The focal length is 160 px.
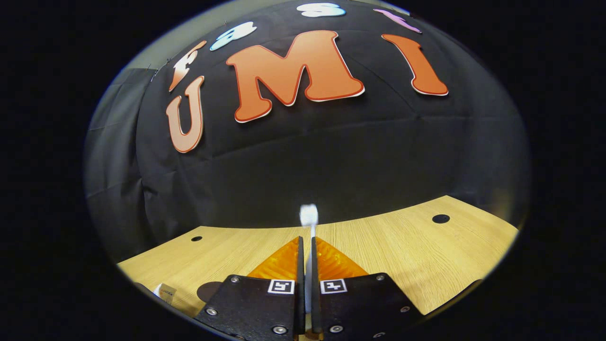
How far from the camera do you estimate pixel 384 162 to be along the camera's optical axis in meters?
0.354

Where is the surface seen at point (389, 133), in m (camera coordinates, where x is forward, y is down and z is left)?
(0.327, -0.118, -0.218)

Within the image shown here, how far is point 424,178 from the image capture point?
0.343m

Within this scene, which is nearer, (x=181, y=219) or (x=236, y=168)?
(x=236, y=168)

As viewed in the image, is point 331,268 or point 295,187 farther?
point 295,187

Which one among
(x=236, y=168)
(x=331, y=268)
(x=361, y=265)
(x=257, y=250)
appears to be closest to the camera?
(x=331, y=268)

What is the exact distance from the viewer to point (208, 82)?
0.346 m

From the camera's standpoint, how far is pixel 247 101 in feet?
1.165

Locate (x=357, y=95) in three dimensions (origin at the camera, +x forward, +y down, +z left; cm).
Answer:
(31.0, -21.9, -13.2)

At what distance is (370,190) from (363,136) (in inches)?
6.43

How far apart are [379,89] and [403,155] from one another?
7.99 inches

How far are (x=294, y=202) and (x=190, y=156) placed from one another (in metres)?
0.431

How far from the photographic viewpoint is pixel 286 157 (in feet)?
1.292

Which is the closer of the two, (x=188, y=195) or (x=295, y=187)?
(x=295, y=187)

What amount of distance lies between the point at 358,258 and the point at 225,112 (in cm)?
54.4

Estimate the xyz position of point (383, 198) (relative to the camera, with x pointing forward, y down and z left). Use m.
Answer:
(0.387, 0.078, -0.227)

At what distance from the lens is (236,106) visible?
36.5 centimetres

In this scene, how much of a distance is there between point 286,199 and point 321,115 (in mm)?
278

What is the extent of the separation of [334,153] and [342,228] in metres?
0.235

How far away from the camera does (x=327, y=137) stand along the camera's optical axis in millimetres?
359

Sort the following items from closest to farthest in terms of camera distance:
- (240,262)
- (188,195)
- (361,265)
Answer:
(361,265)
(240,262)
(188,195)

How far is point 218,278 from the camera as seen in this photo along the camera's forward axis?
22.2cm

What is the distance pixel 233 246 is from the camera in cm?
37.3
